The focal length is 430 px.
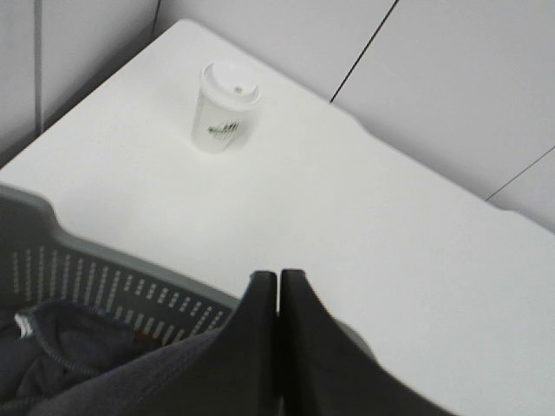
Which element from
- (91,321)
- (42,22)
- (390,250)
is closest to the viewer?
(91,321)

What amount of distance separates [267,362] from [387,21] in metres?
0.767

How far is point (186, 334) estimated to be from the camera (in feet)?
1.352

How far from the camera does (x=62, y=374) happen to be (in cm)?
36.4

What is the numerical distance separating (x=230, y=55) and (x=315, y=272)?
1.549ft

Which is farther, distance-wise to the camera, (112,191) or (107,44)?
(107,44)

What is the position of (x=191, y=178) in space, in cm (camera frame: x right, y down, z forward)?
(-12.5, -1.6, 63.0)

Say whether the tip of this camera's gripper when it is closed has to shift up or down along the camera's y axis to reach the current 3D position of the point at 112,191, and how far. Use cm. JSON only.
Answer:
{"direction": "up", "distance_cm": 2.9}

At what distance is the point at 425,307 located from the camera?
2.179 ft

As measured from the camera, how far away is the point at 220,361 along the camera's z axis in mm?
74

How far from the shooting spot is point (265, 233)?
2.044 feet

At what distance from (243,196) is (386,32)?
39.3cm

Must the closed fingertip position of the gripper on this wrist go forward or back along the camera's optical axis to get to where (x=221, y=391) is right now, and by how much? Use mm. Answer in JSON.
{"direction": "back", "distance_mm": 56}

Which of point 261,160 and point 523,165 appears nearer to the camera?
point 261,160

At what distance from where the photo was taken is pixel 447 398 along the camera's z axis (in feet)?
1.911

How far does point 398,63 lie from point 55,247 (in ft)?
2.184

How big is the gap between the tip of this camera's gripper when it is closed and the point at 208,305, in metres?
0.264

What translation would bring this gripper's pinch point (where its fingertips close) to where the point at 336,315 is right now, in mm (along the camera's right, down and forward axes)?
(83, 143, 469)

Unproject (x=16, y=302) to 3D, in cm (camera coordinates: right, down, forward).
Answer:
(-24.3, 10.7, 40.3)

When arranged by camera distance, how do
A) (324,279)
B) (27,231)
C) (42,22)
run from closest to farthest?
(27,231) → (42,22) → (324,279)

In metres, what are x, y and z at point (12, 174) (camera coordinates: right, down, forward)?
(-0.320, -0.017, 0.524)

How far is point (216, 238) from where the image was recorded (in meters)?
0.584

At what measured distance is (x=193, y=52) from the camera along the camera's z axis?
811mm

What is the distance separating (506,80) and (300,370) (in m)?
0.831

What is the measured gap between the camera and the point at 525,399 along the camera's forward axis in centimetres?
63.4

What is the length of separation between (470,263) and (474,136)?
26.0 cm

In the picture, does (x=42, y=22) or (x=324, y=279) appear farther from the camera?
(x=324, y=279)
